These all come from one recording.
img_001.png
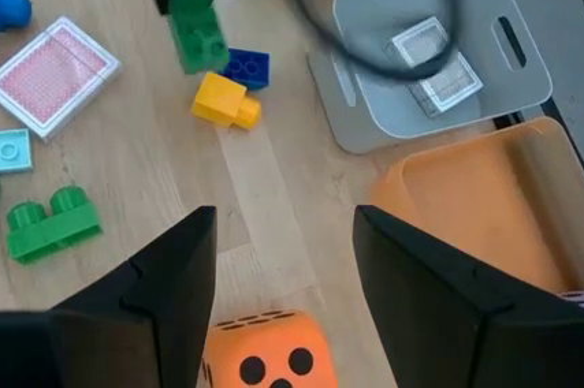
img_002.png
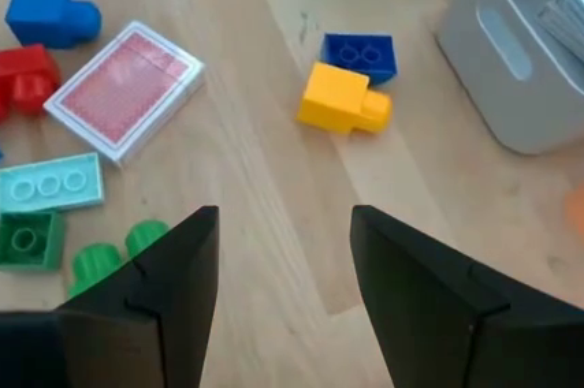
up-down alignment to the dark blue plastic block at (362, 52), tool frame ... 0.9 cm up.
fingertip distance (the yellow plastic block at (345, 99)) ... 18.6 cm.
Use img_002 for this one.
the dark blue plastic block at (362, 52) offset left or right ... 7.3 cm right.
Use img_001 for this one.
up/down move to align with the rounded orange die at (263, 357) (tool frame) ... 16.6 cm down.
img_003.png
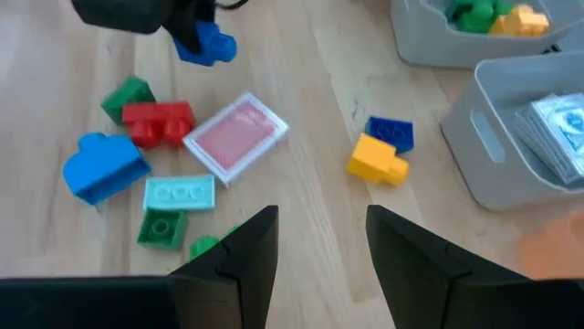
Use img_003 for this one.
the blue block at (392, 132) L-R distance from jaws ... 9.5 cm right.
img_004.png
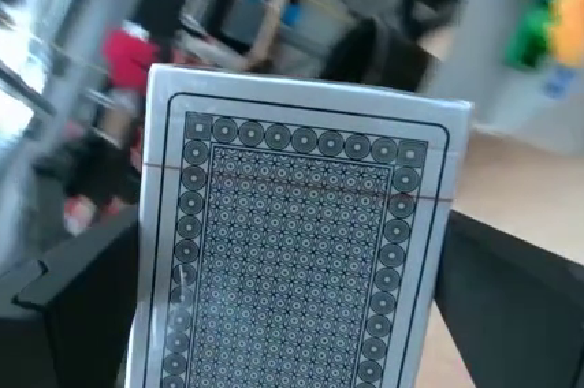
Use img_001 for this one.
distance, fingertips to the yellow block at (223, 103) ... 27.3 cm.
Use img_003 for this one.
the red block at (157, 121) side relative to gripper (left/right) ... Left.
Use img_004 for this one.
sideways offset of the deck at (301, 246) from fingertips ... 0.3 cm right.
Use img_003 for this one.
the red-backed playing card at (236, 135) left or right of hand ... Left.
